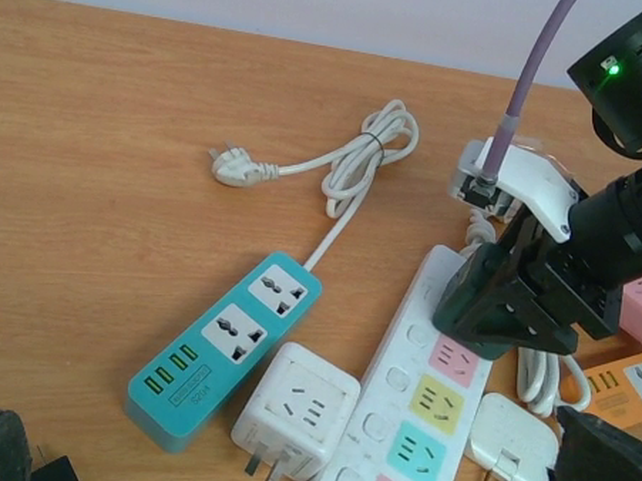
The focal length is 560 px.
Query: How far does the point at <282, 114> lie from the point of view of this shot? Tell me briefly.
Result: The estimated depth of the point at <282, 114> from the camera is 57.0 centimeters.
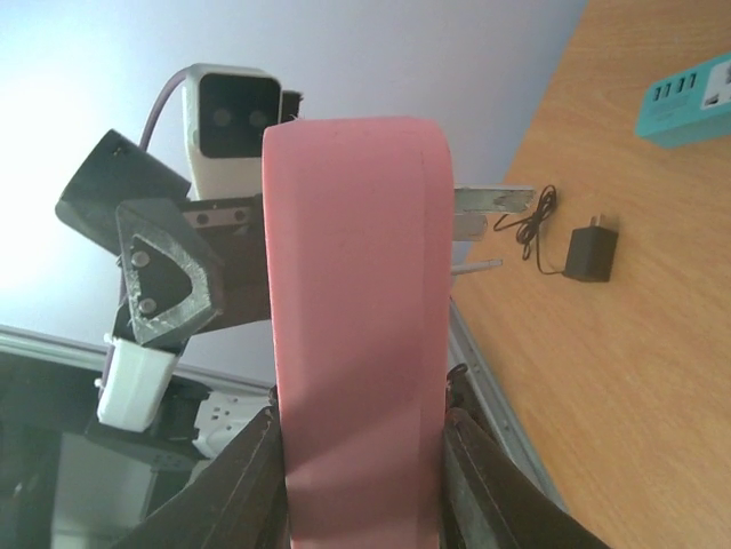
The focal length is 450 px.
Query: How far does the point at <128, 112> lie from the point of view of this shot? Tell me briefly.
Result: The estimated depth of the point at <128, 112> from the camera is 63.6 centimeters.
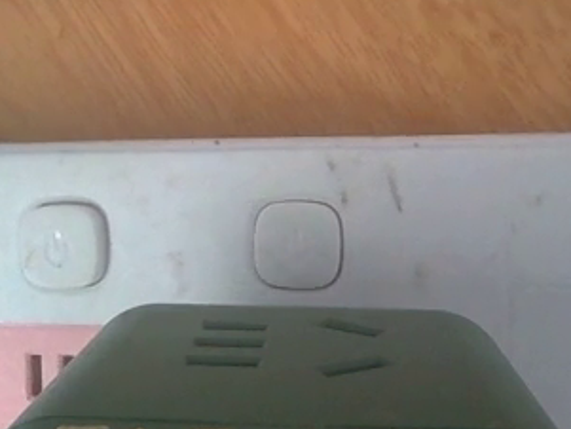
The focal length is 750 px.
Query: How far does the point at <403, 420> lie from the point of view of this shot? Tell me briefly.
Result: The estimated depth of the point at <403, 420> from the camera is 6.9 centimeters.
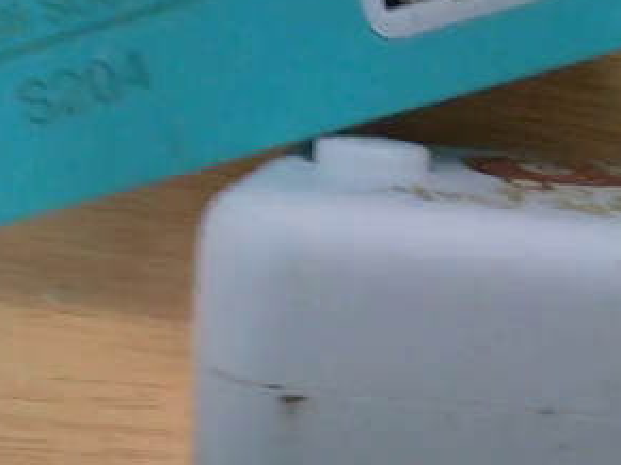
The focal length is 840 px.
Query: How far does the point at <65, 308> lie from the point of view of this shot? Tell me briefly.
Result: The estimated depth of the point at <65, 308> from the camera is 13.4 centimeters.
